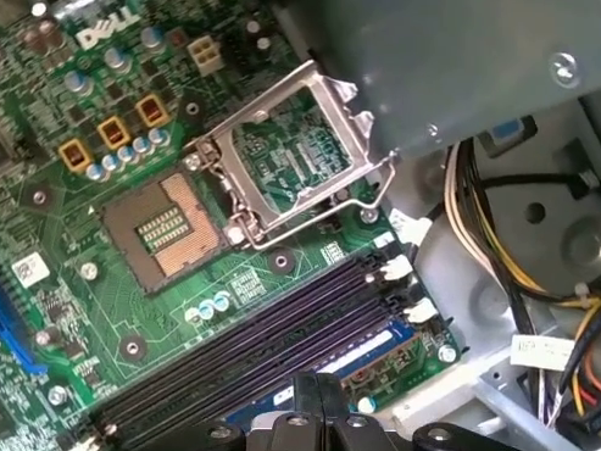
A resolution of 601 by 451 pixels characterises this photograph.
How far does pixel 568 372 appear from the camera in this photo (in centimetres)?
18.4

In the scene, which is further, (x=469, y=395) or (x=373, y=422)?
(x=469, y=395)

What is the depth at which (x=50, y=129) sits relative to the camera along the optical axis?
19.9 centimetres

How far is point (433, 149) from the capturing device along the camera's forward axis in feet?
0.501

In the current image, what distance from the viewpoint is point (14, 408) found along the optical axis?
0.655ft

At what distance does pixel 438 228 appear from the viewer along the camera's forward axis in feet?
0.734

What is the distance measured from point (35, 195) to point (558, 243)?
0.236 metres

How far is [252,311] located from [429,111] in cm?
11.2

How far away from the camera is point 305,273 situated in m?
0.210

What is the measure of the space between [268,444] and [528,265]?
6.78 inches

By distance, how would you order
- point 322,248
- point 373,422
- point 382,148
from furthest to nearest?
1. point 322,248
2. point 382,148
3. point 373,422

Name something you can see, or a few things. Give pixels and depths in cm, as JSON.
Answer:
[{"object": "motherboard", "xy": [39, 239], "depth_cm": 19.9}]

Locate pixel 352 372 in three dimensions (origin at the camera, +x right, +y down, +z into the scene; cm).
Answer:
(2.0, 5.7, 18.6)

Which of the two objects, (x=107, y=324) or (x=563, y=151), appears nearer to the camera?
(x=107, y=324)

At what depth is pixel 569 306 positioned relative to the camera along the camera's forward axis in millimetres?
205

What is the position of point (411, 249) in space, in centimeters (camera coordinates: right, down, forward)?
(4.8, 1.0, 21.0)

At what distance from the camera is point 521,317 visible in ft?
0.705

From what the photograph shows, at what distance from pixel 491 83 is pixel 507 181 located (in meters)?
0.129
